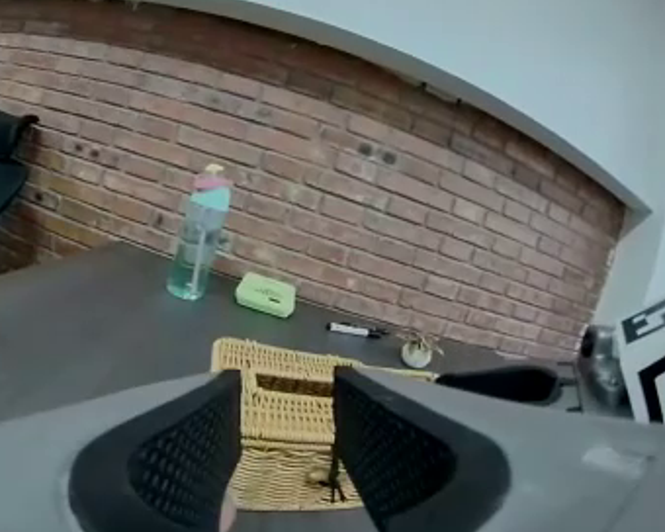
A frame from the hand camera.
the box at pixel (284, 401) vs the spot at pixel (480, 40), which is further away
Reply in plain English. When the box at pixel (284, 401) and the spot at pixel (480, 40) are compared by camera distance, the farther is the spot at pixel (480, 40).
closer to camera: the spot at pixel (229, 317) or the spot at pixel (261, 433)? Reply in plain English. Weighing the spot at pixel (229, 317) against the spot at pixel (261, 433) for camera distance, the nearer is the spot at pixel (261, 433).
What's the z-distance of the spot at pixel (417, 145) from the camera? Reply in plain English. The distance between the lens and the spot at pixel (417, 145) is 30.8 in.
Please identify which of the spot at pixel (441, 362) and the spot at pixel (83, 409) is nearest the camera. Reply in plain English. Looking at the spot at pixel (441, 362) and the spot at pixel (83, 409), what sits nearer the lens is the spot at pixel (83, 409).
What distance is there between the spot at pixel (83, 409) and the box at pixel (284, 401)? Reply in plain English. A straight line from the spot at pixel (83, 409) to the box at pixel (284, 401) would be 7.7 in long.
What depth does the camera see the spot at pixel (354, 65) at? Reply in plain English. The spot at pixel (354, 65) has a depth from the camera of 27.7 in.
